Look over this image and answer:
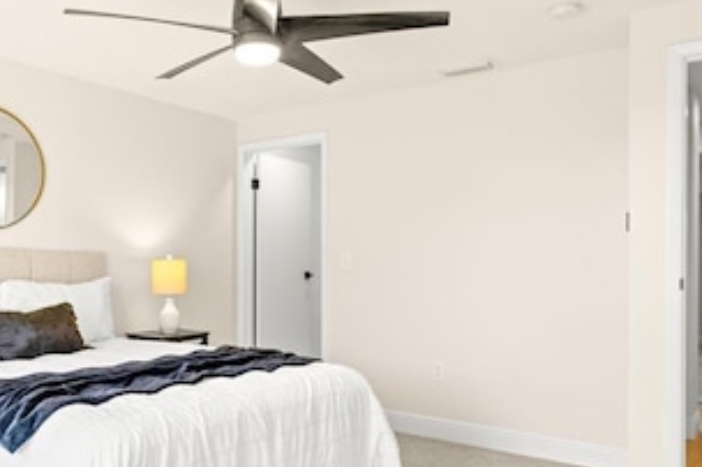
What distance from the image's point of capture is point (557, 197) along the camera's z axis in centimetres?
451

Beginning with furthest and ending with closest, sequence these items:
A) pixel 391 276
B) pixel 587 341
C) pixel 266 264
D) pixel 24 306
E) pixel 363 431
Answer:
pixel 266 264, pixel 391 276, pixel 587 341, pixel 24 306, pixel 363 431

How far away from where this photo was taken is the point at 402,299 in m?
5.10

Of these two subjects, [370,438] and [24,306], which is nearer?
[370,438]

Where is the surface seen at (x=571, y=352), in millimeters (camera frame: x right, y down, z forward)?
(1350, 757, 4404)

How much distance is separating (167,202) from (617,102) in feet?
10.4

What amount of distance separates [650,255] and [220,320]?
3.37 meters

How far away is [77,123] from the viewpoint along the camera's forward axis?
4484mm

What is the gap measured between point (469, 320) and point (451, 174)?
103cm

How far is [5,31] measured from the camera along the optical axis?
3.58 m

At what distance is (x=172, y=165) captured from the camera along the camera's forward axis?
525 cm

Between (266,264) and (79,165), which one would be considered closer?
(79,165)

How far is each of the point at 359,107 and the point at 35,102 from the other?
2360 mm

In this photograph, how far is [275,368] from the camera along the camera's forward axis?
2905mm

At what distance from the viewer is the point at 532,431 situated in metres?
4.50

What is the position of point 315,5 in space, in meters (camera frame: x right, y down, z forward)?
(-0.19, -1.09, 3.35)

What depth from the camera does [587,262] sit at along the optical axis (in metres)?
4.38

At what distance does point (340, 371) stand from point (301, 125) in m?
2.97

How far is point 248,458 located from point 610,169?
2.98 metres

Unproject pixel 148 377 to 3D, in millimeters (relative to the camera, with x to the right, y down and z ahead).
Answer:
(-807, 573, 2564)

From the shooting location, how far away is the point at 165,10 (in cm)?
336

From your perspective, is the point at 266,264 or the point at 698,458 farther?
the point at 266,264

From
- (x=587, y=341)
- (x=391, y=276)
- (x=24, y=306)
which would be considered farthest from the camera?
(x=391, y=276)
